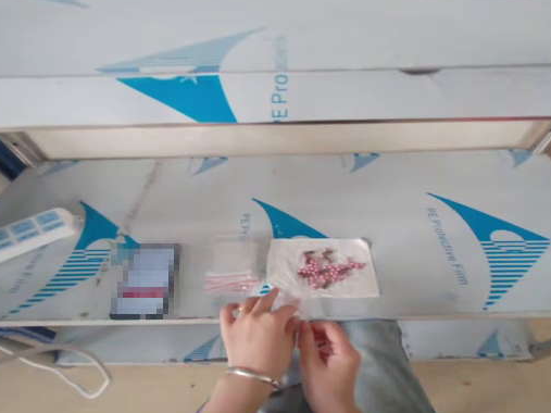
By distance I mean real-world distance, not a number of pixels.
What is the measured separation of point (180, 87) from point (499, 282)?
57.4 cm

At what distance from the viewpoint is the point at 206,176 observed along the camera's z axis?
76.4cm

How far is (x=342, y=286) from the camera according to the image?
21.20 inches

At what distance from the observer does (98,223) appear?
66.7 centimetres

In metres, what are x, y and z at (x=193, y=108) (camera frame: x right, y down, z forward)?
(-0.041, -0.065, 0.172)

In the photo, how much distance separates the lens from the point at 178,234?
637 mm

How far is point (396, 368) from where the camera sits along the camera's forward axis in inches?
17.40

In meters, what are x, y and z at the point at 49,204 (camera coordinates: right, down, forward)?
(-0.455, -0.007, 0.712)

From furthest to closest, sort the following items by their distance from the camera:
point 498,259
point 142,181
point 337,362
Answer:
1. point 142,181
2. point 498,259
3. point 337,362

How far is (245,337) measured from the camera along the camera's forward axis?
35.9cm

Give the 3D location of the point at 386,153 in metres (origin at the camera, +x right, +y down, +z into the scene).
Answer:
(0.257, -0.163, 0.794)

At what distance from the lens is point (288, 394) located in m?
0.42

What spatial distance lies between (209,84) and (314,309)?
18.05 inches

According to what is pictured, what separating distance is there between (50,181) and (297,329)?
0.70 meters

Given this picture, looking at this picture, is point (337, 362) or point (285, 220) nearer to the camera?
point (337, 362)

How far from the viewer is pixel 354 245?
597 mm

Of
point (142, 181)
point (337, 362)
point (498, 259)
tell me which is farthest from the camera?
point (142, 181)

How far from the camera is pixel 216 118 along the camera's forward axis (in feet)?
0.58

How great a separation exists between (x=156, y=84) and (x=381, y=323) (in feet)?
1.62

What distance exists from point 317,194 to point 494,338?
665 millimetres

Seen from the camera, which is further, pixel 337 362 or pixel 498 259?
pixel 498 259

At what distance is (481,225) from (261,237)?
391 millimetres
